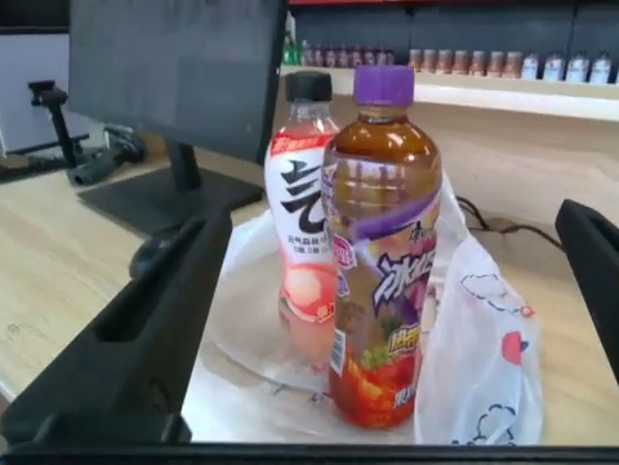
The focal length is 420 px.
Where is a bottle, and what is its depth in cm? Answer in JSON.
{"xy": [383, 163], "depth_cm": 20.2}
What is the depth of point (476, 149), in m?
0.582
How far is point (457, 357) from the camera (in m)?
0.306
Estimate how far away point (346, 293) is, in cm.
24.3
